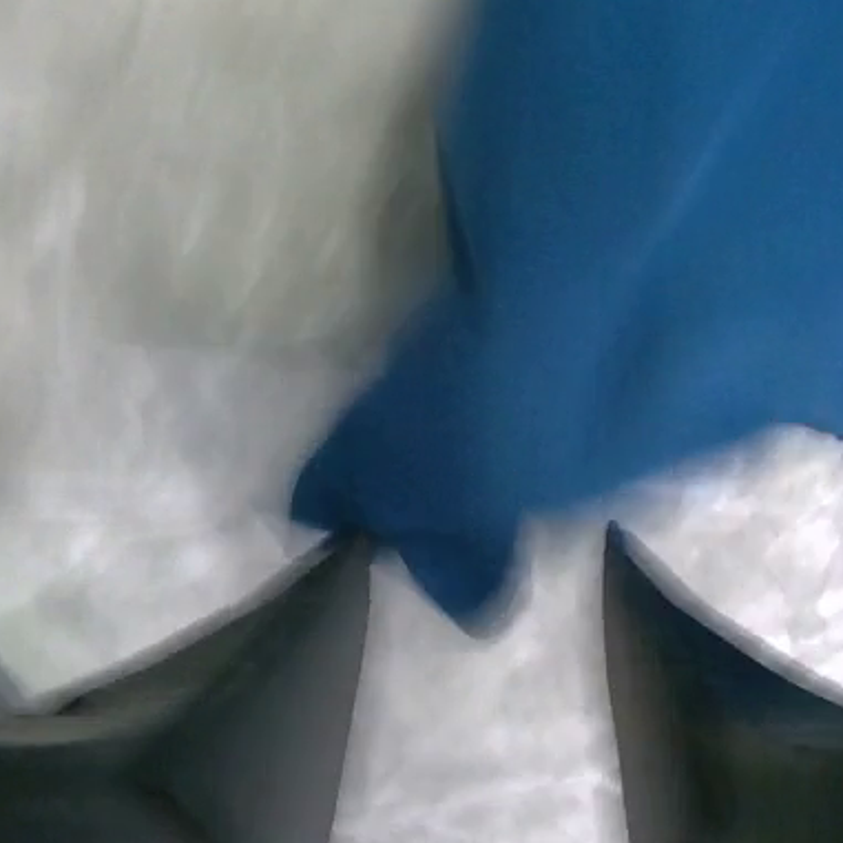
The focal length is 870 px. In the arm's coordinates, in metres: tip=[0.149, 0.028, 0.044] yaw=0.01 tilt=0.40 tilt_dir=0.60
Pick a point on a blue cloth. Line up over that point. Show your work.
Blue cloth: at (841, 173)
Where the gripper would land: (436, 444)
Gap right in the image ≈ 0.089 m
Gap up in the image ≈ 0.041 m
Image right, in the arm's axes = (cos(yaw), sin(yaw)) = (cos(0.01), sin(0.01)) = (1.000, 0.010)
Image up, in the arm's axes = (-sin(yaw), cos(yaw)) = (-0.010, 1.000)
Move = gap right × image right + gap up × image up = 0.089 × (1.000, 0.010) + 0.041 × (-0.010, 1.000) = (0.089, 0.042) m
Target = tip + move = (0.149, 0.028) + (0.089, 0.042) = (0.238, 0.070) m
Length of the move = √(0.089² + 0.042²) = 0.098 m
Already lined up (within 0.02 m)? 0.098 ≥ 0.02, so no
